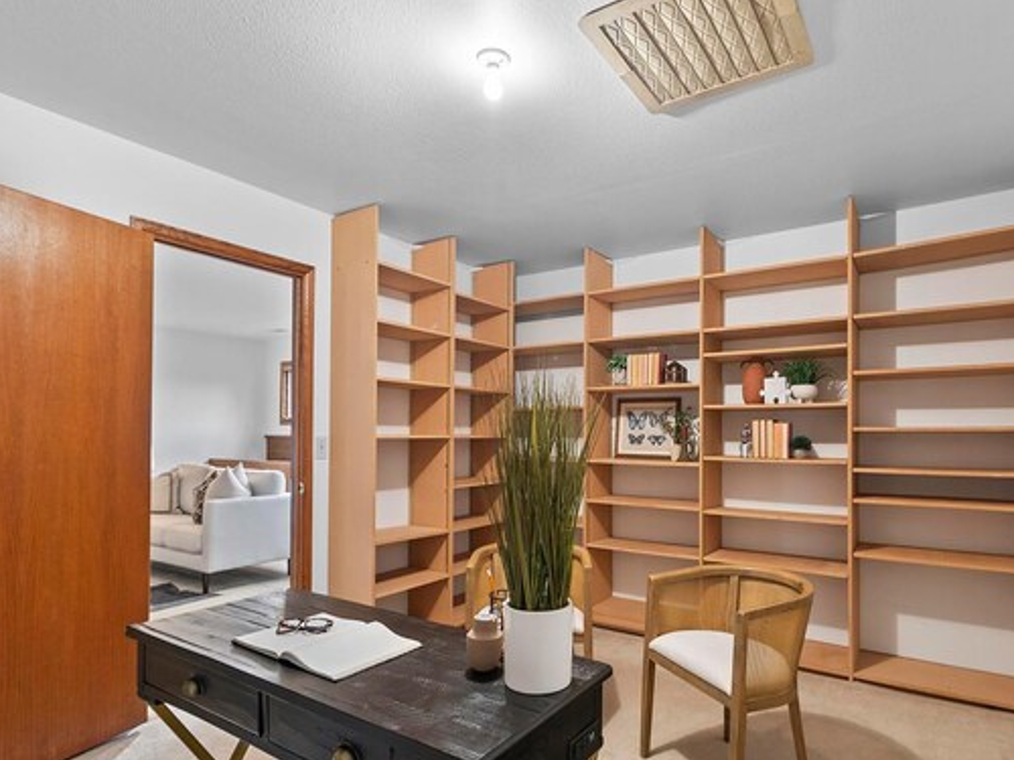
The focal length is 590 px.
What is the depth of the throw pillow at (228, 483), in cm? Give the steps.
Opposite edges: (205, 492), (251, 492)
Physical size ≈ 37.8 cm
Size in the image = 251 - 205 = 46 px
Distance from the camera = focal length · physical size / size in the image = 590 · 37.8 / 46 = 484.8 cm
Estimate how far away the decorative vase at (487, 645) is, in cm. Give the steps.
Opposite edges: (485, 607), (484, 677)
Physical size ≈ 15.5 cm
Size in the image = √((485 - 484)² + (677 - 607)²) = 70 px
Distance from the camera = focal length · physical size / size in the image = 590 · 15.5 / 70 = 130.6 cm
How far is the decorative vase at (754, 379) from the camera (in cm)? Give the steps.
Opposite edges: (755, 358), (755, 404)
Physical size ≈ 26.7 cm
Size in the image = 404 - 358 = 46 px
Distance from the camera = focal length · physical size / size in the image = 590 · 26.7 / 46 = 342.5 cm
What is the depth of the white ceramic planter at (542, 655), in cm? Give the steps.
Opposite edges: (538, 611), (538, 696)
Physical size ≈ 17.4 cm
Size in the image = 696 - 611 = 85 px
Distance from the camera = focal length · physical size / size in the image = 590 · 17.4 / 85 = 120.8 cm
